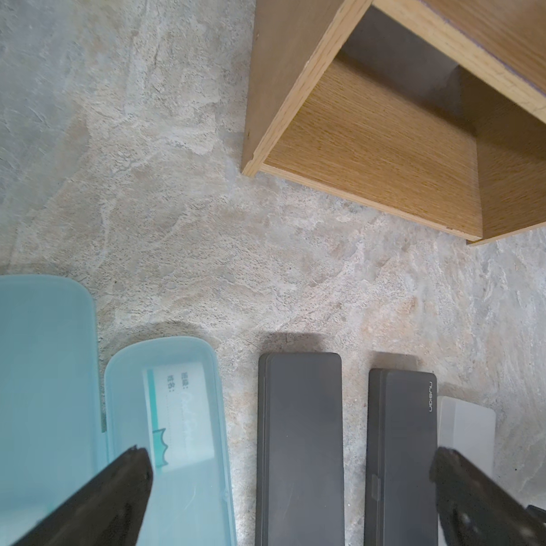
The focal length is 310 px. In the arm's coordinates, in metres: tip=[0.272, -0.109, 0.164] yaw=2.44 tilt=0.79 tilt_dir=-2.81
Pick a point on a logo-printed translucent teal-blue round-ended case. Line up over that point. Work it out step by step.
Logo-printed translucent teal-blue round-ended case: pixel (16, 402)
Spot straight below the gripper: (203, 395)
Offset right in the picture ≈ -0.103 m
Offset up in the picture ≈ 0.004 m
Picture right, in the arm's axes = (cos(yaw), sin(yaw)) = (cos(2.44), sin(2.44)) = (-0.764, 0.645)
Picture up, in the arm's axes = (-sin(yaw), cos(yaw)) = (-0.645, -0.764)
Move = offset right × picture right + offset up × picture up = -0.103 × (-0.764, 0.645) + 0.004 × (-0.645, -0.764) = (0.076, -0.069) m
Goal = tip + move = (0.272, -0.109) + (0.076, -0.069) = (0.348, -0.178) m
Length of the move = √(0.076² + (-0.069)²) = 0.103 m
Lined up already (within 0.02 m)? 0.103 ≥ 0.02, so no
